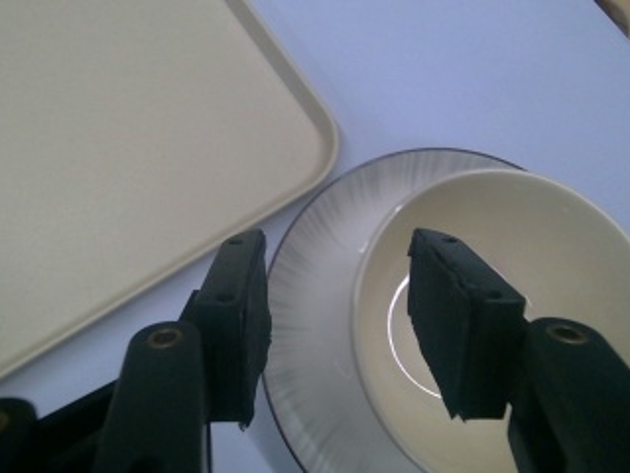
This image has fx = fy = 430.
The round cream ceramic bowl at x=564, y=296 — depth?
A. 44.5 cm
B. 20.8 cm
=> B.
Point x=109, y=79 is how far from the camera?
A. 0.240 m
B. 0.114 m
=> A.
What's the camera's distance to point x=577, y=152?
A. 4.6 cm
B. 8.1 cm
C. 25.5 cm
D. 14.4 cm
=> C.
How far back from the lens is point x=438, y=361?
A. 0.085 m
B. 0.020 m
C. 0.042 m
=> A.
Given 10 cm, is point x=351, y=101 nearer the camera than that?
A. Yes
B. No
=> B.
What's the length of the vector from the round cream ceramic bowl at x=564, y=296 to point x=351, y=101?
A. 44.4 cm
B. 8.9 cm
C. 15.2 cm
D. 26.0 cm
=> C.
